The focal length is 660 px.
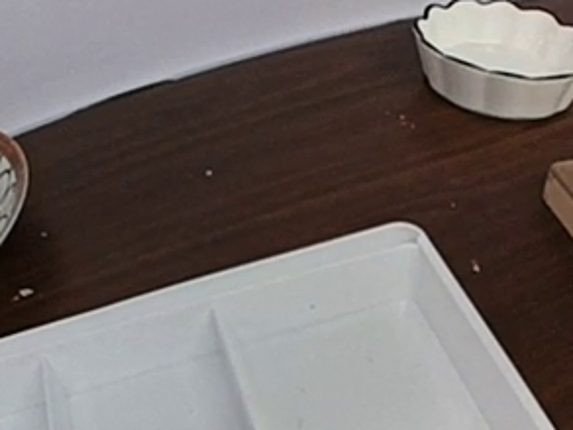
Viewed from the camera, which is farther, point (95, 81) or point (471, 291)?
point (95, 81)

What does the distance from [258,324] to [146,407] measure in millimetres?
65

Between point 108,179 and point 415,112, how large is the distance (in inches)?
8.63

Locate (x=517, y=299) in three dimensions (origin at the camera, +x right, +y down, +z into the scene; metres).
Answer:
(0.121, 0.042, 0.330)

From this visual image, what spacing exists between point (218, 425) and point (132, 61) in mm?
350

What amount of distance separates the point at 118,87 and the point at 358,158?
0.744 ft

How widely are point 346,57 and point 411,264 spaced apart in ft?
0.908

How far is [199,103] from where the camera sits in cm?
49.6

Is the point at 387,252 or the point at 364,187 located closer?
the point at 387,252

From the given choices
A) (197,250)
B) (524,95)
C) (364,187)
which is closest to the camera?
(197,250)

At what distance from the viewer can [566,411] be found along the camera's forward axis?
0.276 m

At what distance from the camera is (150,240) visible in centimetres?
38.0

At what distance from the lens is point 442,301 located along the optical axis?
0.290 metres

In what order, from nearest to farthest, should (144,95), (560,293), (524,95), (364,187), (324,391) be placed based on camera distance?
(324,391), (560,293), (364,187), (524,95), (144,95)

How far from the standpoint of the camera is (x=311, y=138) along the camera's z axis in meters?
0.449

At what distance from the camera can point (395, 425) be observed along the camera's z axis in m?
0.273

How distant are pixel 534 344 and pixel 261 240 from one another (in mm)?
160

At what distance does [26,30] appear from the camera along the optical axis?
1.552 feet

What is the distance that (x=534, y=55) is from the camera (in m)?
0.519

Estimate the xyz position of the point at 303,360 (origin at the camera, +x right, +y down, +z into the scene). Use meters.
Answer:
(0.008, 0.068, 0.303)

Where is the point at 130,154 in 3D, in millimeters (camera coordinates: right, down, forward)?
(-108, -44, 450)

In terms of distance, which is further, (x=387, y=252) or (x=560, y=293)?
(x=560, y=293)

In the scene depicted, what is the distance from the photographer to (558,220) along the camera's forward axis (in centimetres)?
37.7
